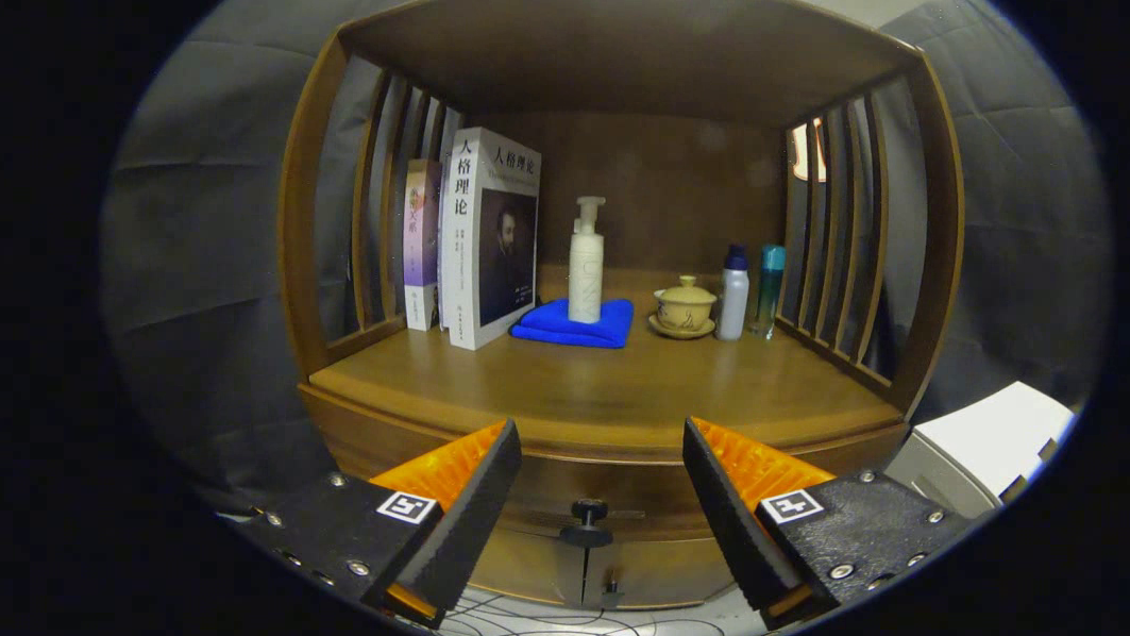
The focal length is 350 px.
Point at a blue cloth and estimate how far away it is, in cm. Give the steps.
Pixel: (545, 325)
Endpoints: (518, 323), (630, 323)
Span in pixels = 630 - 518 = 112 px
Physical span ~ 13.8 cm
Depth = focal length * physical span / span in pixels = 350 * 13.8 / 112 = 43.1 cm
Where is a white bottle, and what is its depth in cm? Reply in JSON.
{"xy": [588, 244], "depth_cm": 42.5}
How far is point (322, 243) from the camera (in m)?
0.679
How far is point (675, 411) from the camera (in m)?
0.253
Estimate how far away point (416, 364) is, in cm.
30.2
